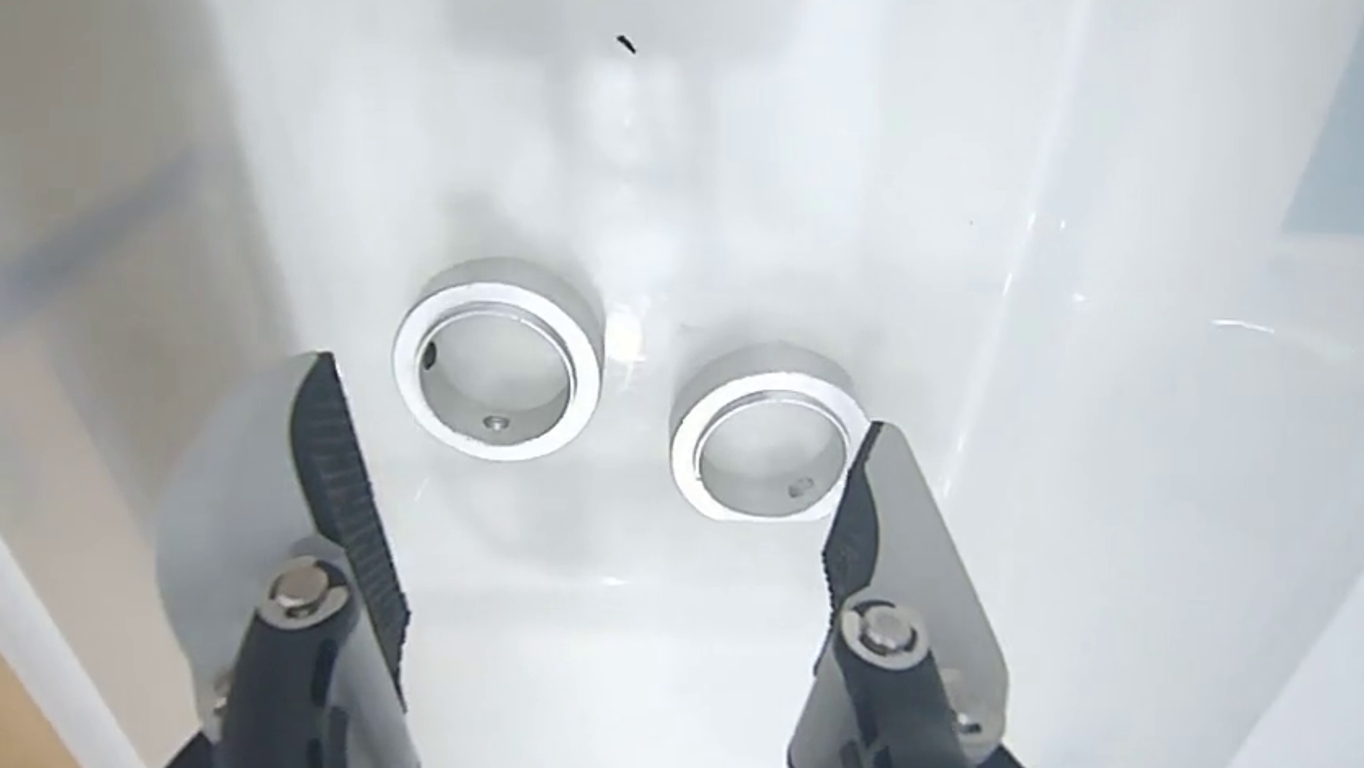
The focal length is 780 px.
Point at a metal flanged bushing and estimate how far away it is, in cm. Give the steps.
Location: (496, 353)
Edges: (395, 360), (600, 360)
Span in the image = 600 - 395 = 205 px
Real span: about 5.0 cm
Distance = focal length * real span / span in the image = 780 * 5.0 / 205 = 19.0 cm
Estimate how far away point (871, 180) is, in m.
0.168
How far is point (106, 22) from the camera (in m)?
0.138
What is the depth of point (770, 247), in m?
0.177
